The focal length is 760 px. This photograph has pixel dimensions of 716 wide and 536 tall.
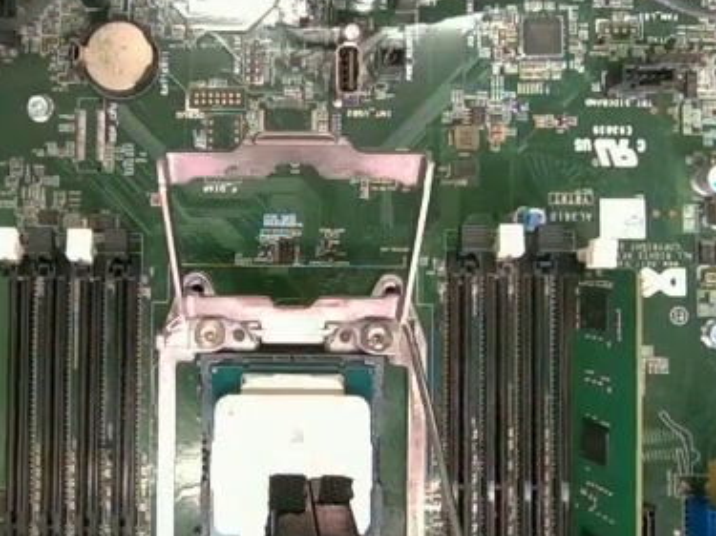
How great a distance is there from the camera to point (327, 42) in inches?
8.55

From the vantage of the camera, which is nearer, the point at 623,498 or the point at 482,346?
the point at 623,498

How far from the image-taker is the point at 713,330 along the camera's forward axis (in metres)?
0.227

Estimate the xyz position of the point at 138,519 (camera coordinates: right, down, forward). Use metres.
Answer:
(-0.062, 0.071, 0.213)

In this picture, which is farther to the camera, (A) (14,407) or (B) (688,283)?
(B) (688,283)

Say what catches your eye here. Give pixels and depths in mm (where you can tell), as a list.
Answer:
- cover (293, 153)
- cpu (283, 445): 209 mm

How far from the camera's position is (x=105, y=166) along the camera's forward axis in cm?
21.1

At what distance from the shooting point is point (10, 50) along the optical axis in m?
0.208

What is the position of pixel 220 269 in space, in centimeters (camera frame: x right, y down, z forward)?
(-3.9, 0.1, 21.5)

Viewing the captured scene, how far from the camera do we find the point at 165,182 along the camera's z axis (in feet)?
0.595

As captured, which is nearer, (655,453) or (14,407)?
(14,407)

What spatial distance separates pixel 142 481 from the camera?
0.700ft

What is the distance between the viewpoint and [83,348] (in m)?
0.208

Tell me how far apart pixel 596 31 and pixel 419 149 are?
0.206 ft

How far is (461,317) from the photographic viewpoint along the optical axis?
0.722 ft

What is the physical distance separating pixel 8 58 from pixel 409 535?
179mm

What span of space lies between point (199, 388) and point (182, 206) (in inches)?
2.03

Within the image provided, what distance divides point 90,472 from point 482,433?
0.363ft
